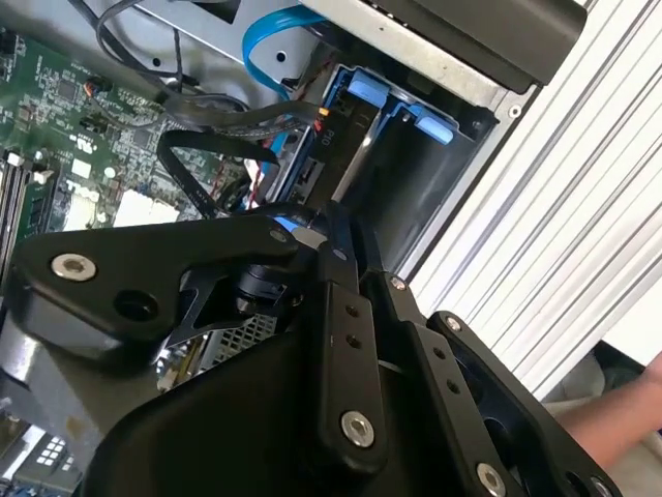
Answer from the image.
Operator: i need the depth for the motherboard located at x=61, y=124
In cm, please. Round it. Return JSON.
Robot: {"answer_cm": 31}
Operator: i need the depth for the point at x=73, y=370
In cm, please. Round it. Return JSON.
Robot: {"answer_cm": 6}
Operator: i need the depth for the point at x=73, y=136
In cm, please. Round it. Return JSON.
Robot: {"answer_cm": 31}
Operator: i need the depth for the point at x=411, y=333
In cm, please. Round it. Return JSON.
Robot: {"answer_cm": 10}
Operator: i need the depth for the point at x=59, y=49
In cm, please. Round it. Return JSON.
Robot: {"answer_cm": 30}
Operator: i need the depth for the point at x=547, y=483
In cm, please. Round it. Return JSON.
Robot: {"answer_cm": 8}
